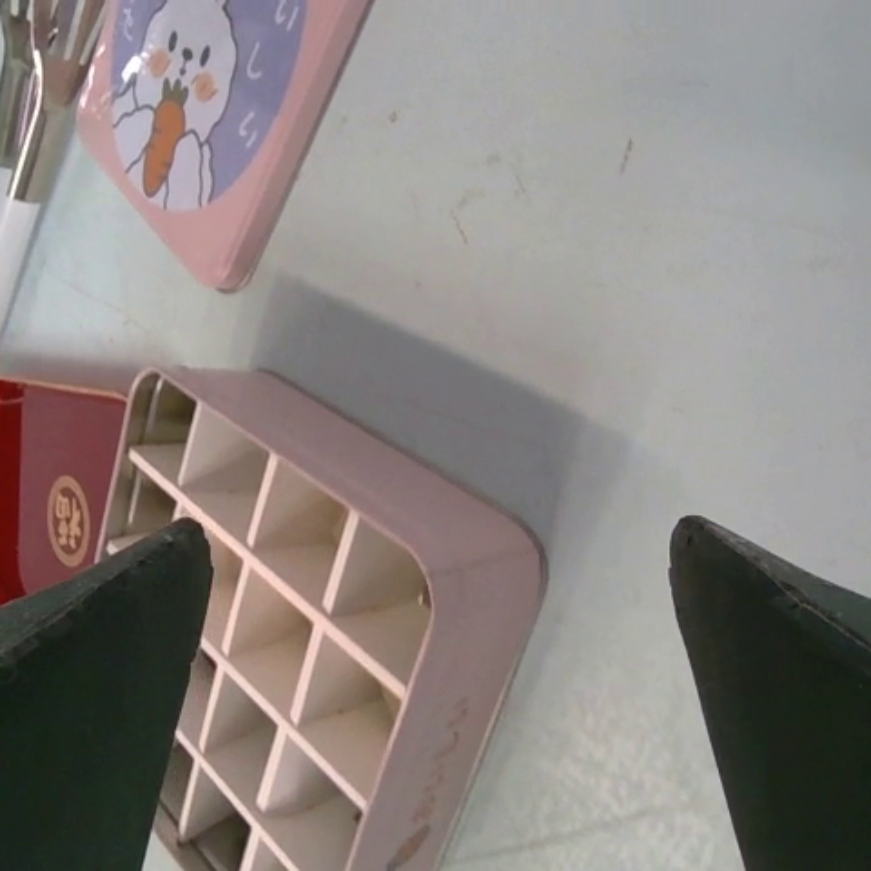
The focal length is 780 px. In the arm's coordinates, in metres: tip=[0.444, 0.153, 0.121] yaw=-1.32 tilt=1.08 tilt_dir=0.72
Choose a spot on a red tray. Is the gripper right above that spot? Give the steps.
Red tray: pixel (40, 427)
Spot straight below the gripper: (681, 499)
Error right in the picture ≈ -0.428 m
Error up in the picture ≈ 0.032 m
Picture right, in the arm's axes = (cos(yaw), sin(yaw)) = (cos(-1.32), sin(-1.32)) = (0.248, -0.969)
Picture up, in the arm's axes = (-sin(yaw), cos(yaw)) = (0.969, 0.248)
Move = error right * picture right + error up * picture up = -0.428 * (0.248, -0.969) + 0.032 * (0.969, 0.248) = (-0.075, 0.423) m
New position = tip + move = (0.444, 0.153) + (-0.075, 0.423) = (0.369, 0.576) m
Distance to move = sqrt((-0.075)^2 + 0.423^2) = 0.430 m
Lined up (within 0.02 m)? 0.430 >= 0.02, so no
